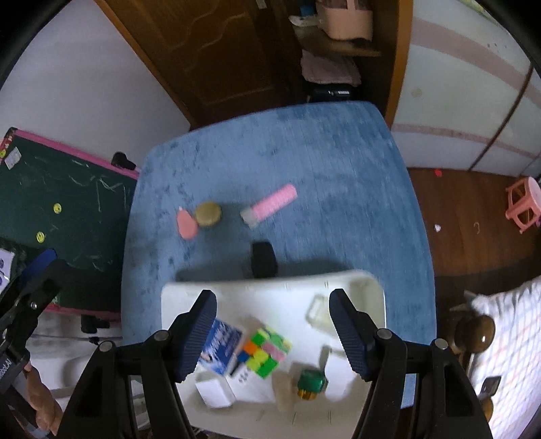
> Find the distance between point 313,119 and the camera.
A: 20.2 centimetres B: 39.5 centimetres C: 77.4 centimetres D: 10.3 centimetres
B
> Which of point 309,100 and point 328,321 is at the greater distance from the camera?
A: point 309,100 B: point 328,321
A
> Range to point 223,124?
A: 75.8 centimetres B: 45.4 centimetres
B
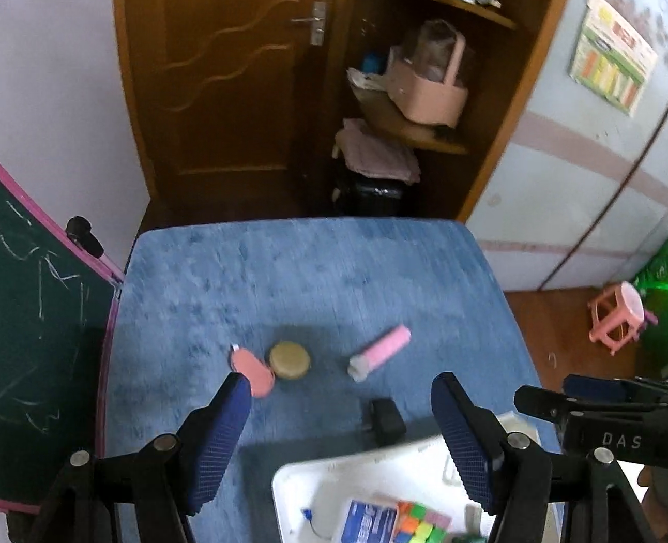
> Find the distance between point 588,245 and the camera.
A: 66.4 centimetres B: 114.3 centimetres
B
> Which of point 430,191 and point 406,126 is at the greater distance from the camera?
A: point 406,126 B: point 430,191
B
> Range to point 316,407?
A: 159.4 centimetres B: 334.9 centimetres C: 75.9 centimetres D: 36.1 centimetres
D
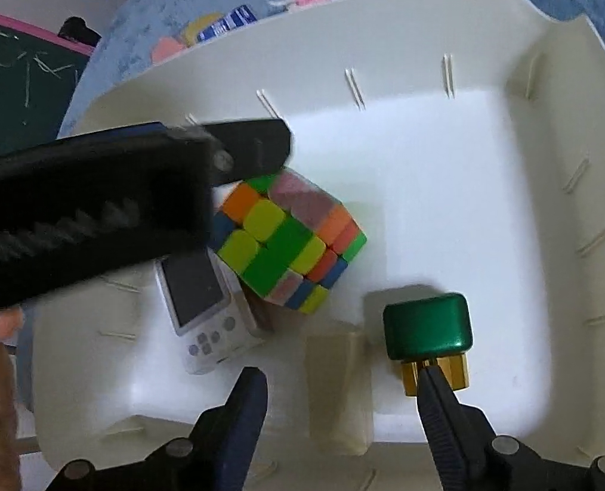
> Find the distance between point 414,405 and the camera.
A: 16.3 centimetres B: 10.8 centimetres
A
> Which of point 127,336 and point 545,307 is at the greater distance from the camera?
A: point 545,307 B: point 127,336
B
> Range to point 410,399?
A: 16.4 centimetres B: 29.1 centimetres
A
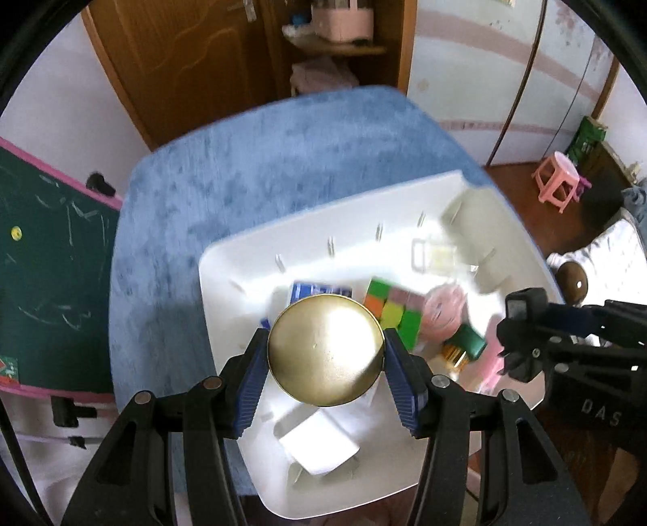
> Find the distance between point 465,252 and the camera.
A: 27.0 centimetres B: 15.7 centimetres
A
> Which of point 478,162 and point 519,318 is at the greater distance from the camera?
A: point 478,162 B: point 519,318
A
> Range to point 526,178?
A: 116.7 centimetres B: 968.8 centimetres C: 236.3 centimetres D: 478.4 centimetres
A
